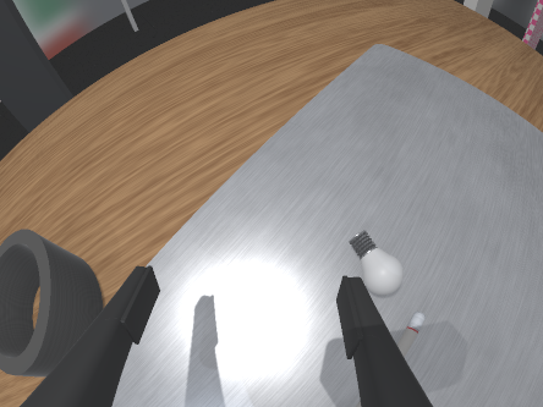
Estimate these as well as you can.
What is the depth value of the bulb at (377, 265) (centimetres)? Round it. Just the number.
12

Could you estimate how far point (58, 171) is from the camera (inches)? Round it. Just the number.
8

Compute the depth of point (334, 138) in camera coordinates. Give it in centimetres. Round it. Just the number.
19

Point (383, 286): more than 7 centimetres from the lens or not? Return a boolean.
true

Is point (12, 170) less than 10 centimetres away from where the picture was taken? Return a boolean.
false

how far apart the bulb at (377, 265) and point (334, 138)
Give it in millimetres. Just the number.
103

